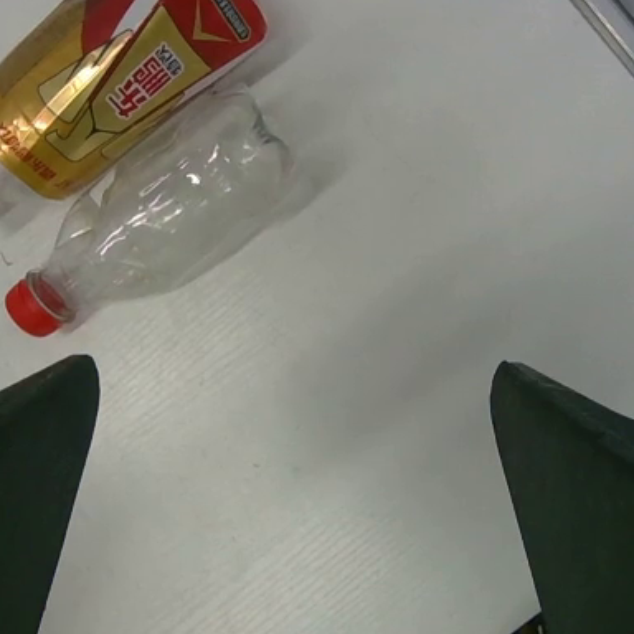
Operator: Do you know how wide the bottle at <198, 187> is, in inches? Answer in JSON.
Robot: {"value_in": 2.5}
Operator: How long do you think the bottle at <198, 187> is, in inches? Answer in JSON.
Robot: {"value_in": 5.9}
Operator: Looking at this photo, what's the depth of the bottle at <198, 187>, in inches? Answer in JSON.
Robot: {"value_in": 12.3}
